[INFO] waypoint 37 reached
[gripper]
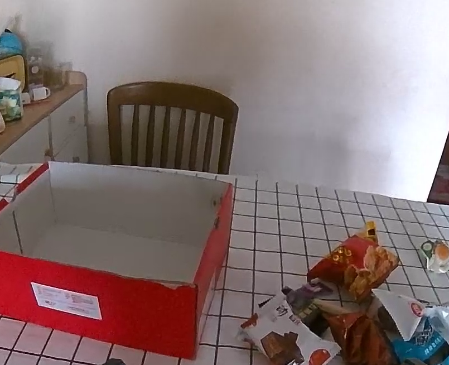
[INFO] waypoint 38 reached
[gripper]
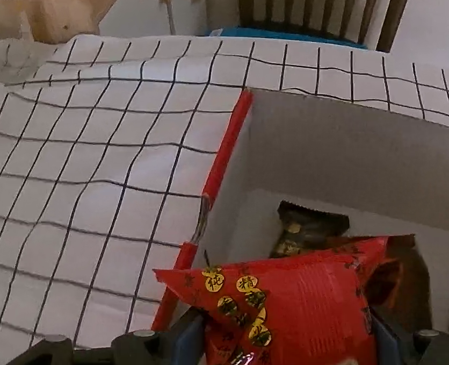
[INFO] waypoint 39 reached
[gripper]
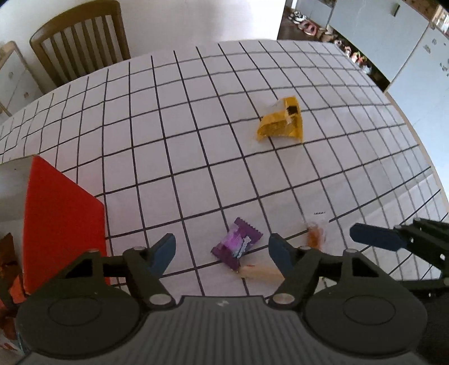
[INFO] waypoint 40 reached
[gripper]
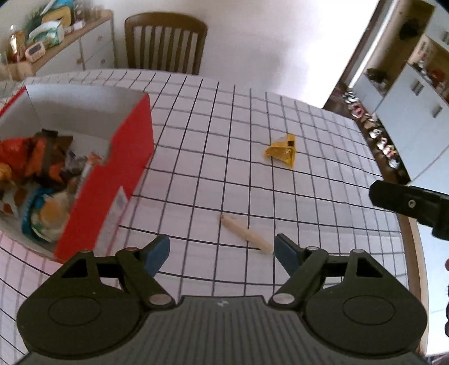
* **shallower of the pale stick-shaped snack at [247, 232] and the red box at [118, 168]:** The red box
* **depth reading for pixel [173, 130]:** 334 millimetres
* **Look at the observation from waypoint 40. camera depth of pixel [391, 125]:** 1597 millimetres
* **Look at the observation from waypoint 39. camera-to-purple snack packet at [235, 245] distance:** 172 millimetres
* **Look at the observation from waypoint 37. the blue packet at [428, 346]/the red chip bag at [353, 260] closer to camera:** The blue packet
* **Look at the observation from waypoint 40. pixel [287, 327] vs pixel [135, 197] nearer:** Pixel [287, 327]
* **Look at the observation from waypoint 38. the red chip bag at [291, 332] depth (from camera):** 113 millimetres
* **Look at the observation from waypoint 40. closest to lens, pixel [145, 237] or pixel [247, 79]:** Pixel [145, 237]
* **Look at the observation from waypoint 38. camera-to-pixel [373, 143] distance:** 252 millimetres
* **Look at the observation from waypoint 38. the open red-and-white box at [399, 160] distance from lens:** 254 millimetres
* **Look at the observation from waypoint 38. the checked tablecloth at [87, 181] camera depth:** 342 millimetres
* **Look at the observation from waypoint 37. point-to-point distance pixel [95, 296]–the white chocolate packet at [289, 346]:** 194 millimetres
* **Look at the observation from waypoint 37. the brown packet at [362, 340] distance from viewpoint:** 381 millimetres
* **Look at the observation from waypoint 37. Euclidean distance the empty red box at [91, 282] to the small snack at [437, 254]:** 483 millimetres
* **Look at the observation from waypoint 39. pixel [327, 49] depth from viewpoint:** 319 millimetres
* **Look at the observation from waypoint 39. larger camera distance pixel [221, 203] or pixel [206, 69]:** Pixel [206, 69]
